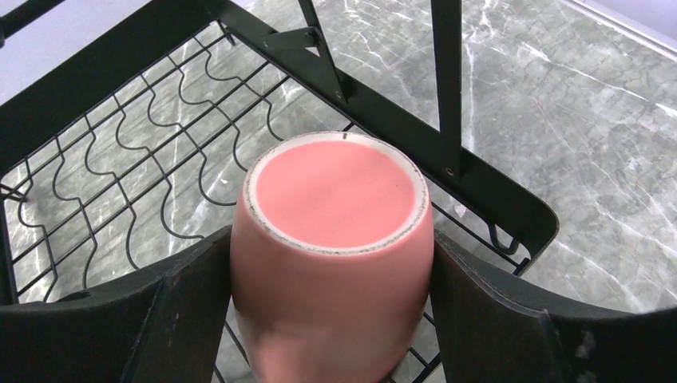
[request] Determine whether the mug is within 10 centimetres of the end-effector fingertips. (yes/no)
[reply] yes
